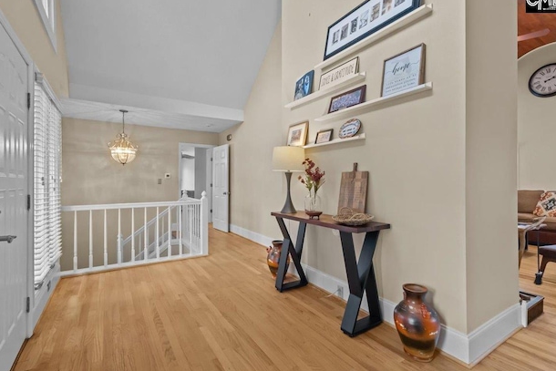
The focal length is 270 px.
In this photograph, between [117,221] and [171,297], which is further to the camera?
[117,221]

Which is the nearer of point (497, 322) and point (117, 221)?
point (497, 322)

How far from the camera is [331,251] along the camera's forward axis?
9.30ft

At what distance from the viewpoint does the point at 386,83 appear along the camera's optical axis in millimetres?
2205

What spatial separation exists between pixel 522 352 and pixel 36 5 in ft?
14.9

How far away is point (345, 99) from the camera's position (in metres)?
2.60

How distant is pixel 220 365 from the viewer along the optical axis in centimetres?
175

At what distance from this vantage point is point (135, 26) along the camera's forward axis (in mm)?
3986

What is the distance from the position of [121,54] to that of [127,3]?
744 millimetres

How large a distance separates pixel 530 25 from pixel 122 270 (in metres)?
7.16

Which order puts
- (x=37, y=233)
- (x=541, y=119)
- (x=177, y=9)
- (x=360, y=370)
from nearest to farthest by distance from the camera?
(x=360, y=370)
(x=37, y=233)
(x=177, y=9)
(x=541, y=119)

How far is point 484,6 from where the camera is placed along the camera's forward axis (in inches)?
72.8

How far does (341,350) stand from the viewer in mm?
1877

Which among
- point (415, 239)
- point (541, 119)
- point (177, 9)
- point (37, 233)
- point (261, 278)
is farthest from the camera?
point (541, 119)

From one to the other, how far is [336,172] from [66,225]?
5.56m

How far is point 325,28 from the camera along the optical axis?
291 centimetres

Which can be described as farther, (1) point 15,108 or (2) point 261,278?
(2) point 261,278

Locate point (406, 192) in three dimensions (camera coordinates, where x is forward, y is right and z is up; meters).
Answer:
(2.09, 0.98, -0.05)

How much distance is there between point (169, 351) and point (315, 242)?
1.70 m

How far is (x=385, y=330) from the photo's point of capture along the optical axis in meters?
2.13

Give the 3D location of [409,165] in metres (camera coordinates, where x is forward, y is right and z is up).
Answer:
(2.06, 0.99, 0.15)

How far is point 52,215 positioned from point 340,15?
3643 millimetres

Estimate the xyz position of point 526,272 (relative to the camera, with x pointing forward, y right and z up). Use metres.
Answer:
(3.35, 3.05, -1.06)
